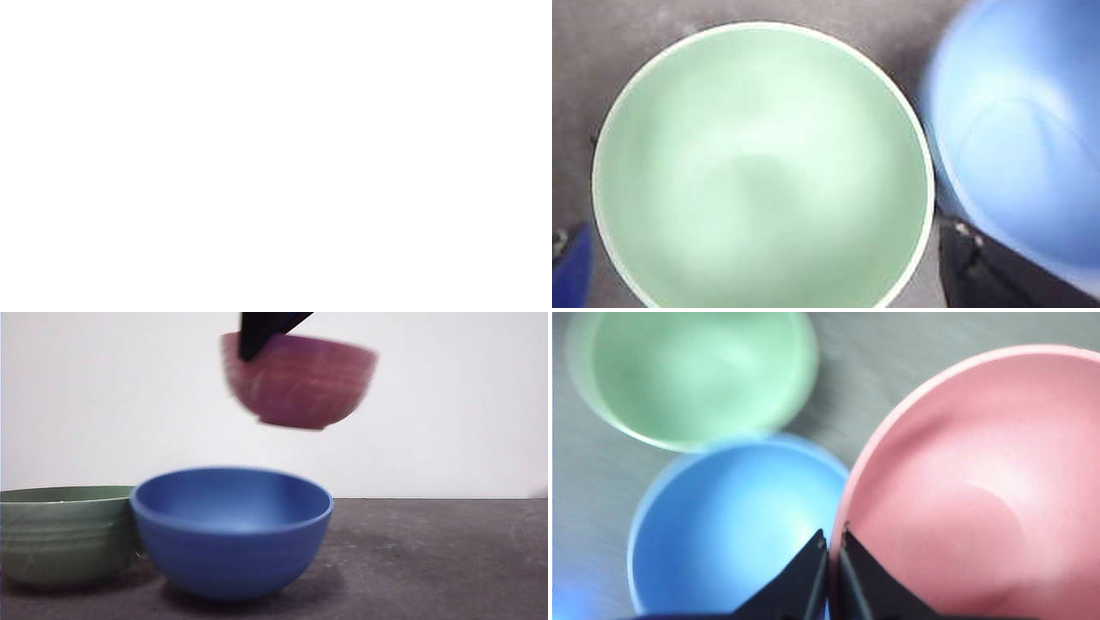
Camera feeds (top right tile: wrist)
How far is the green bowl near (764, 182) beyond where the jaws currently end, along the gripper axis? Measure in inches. About 9.6 in along the axis.
